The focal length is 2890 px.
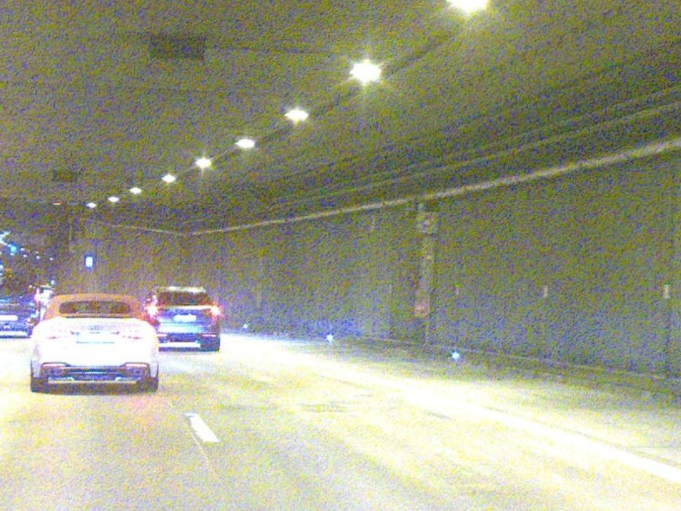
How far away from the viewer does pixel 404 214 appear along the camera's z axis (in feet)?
249

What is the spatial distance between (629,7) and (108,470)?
1384 centimetres

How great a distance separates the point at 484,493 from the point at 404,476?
1.94 meters

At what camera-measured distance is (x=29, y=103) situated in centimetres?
6049

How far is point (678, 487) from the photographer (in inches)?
844

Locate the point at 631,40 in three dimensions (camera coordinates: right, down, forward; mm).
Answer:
(3964, -2904, 39493)

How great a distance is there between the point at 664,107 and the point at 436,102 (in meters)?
11.2

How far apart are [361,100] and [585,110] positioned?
457cm

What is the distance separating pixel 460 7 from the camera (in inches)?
1414

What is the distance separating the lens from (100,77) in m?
51.7

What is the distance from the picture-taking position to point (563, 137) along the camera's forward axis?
2073 inches

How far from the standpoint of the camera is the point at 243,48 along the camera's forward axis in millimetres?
43821

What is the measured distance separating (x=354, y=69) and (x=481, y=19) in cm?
942

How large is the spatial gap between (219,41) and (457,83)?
29.5ft

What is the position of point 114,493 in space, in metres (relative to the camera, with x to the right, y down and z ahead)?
(-1.58, 1.65, 20.11)

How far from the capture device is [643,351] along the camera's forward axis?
153 ft

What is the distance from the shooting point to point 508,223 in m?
60.6

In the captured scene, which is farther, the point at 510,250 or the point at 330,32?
the point at 510,250

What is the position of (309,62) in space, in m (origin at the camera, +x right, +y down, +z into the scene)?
(-0.50, -3.06, 46.20)
